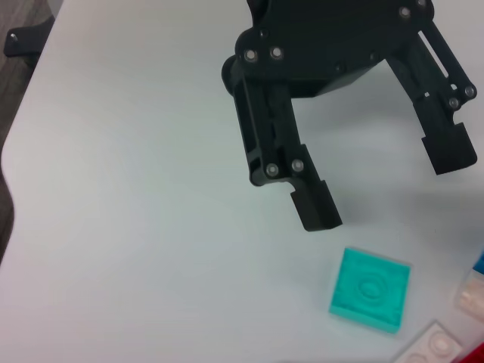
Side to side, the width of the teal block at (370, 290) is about 32 mm.
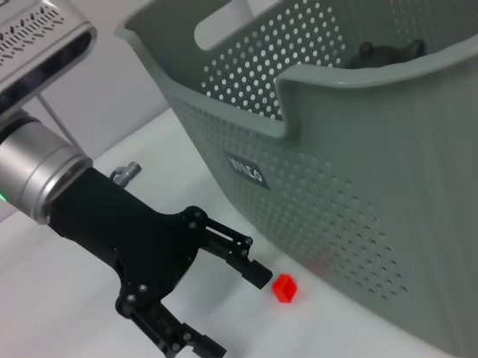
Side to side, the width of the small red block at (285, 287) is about 19 mm.
